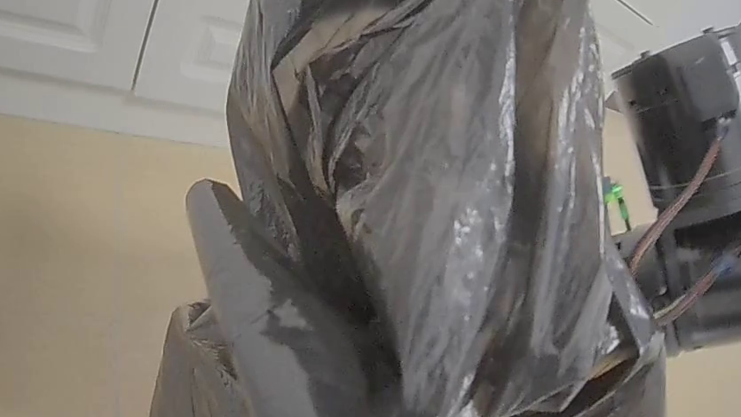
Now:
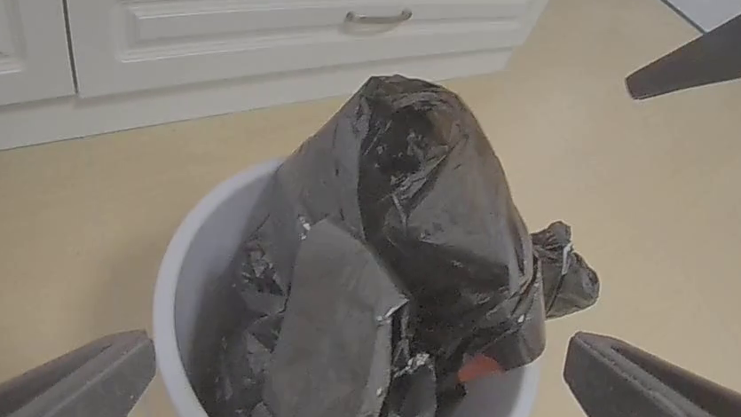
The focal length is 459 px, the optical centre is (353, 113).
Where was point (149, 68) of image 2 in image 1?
[206, 88]
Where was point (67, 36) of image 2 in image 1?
[144, 35]
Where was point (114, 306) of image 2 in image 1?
[110, 299]
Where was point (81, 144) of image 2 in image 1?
[115, 138]
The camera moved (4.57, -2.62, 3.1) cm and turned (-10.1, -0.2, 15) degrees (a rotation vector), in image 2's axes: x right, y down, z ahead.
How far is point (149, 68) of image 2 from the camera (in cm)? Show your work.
In image 1: (206, 88)
Lens distortion: too large to triangulate
Depth ~ 51.8 cm
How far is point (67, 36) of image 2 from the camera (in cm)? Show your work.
In image 1: (144, 35)
Lens distortion: too large to triangulate
Depth ~ 43.9 cm
